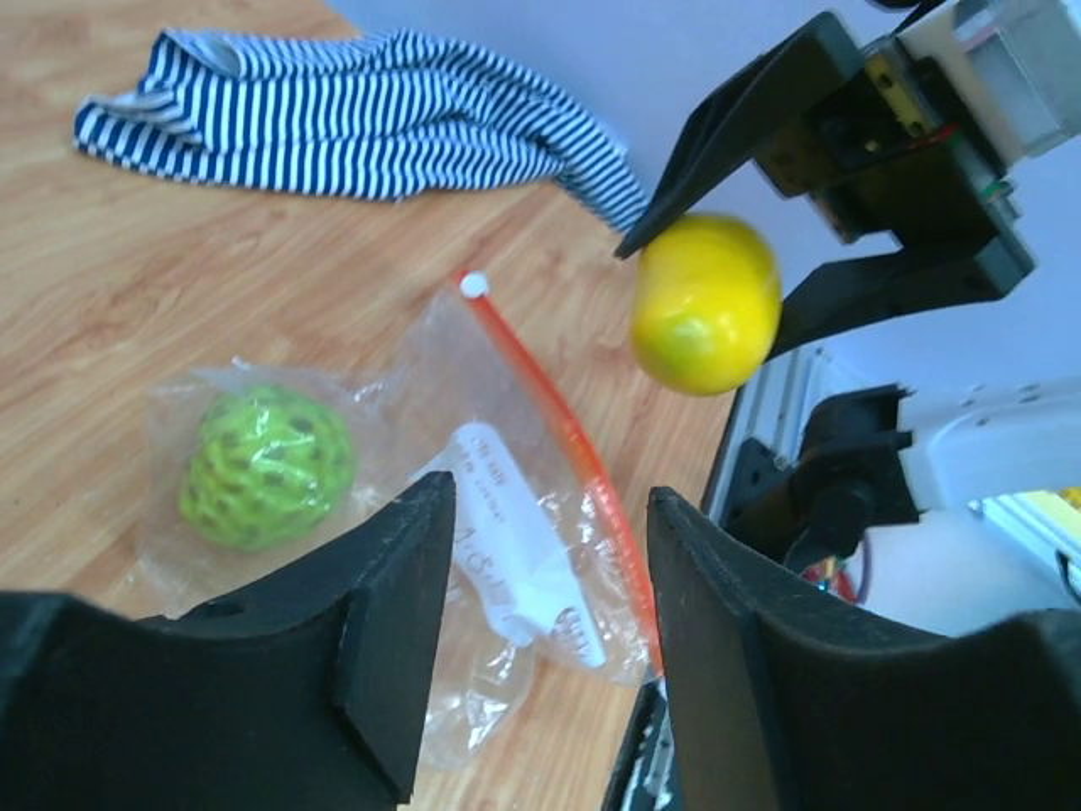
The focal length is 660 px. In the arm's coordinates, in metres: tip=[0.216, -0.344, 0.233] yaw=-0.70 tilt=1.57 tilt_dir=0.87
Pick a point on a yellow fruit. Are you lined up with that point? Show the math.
Yellow fruit: at (706, 291)
Spot straight below the gripper: (334, 722)
Error right in the image: about 0.065 m
Error up in the image: about 0.112 m
Image right, in the arm's axes = (cos(yaw), sin(yaw)) = (cos(-0.70), sin(-0.70)) = (0.765, -0.644)
Image up, in the arm's axes = (-sin(yaw), cos(yaw)) = (0.644, 0.765)
Move = error right * image right + error up * image up = 0.065 * (0.765, -0.644) + 0.112 * (0.644, 0.765) = (0.122, 0.044) m
Target = tip + move = (0.216, -0.344) + (0.122, 0.044) = (0.338, -0.300) m
Length of the move = sqrt(0.122^2 + 0.044^2) = 0.130 m
Lined up (within 0.02 m)? 0.130 >= 0.02, so no
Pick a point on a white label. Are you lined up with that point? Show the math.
White label: at (509, 548)
Spot straight below the gripper: (334, 722)
Error right in the image: about 0.047 m
Error up in the image: about 0.063 m
Image right, in the arm's axes = (cos(yaw), sin(yaw)) = (cos(-0.70), sin(-0.70)) = (0.765, -0.644)
Image up, in the arm's axes = (-sin(yaw), cos(yaw)) = (0.644, 0.765)
Move = error right * image right + error up * image up = 0.047 * (0.765, -0.644) + 0.063 * (0.644, 0.765) = (0.077, 0.018) m
Target = tip + move = (0.216, -0.344) + (0.077, 0.018) = (0.293, -0.326) m
Length of the move = sqrt(0.077^2 + 0.018^2) = 0.079 m
Lined up (within 0.02 m)? 0.079 >= 0.02, so no
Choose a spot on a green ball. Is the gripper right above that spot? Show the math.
Green ball: at (272, 468)
Spot straight below the gripper: (334, 722)
Error right in the image: about -0.061 m
Error up in the image: about 0.075 m
Image right, in the arm's axes = (cos(yaw), sin(yaw)) = (cos(-0.70), sin(-0.70)) = (0.765, -0.644)
Image up, in the arm's axes = (-sin(yaw), cos(yaw)) = (0.644, 0.765)
Move = error right * image right + error up * image up = -0.061 * (0.765, -0.644) + 0.075 * (0.644, 0.765) = (0.002, 0.097) m
Target = tip + move = (0.216, -0.344) + (0.002, 0.097) = (0.218, -0.247) m
Length of the move = sqrt(0.002^2 + 0.097^2) = 0.097 m
Lined up (within 0.02 m)? 0.097 >= 0.02, so no
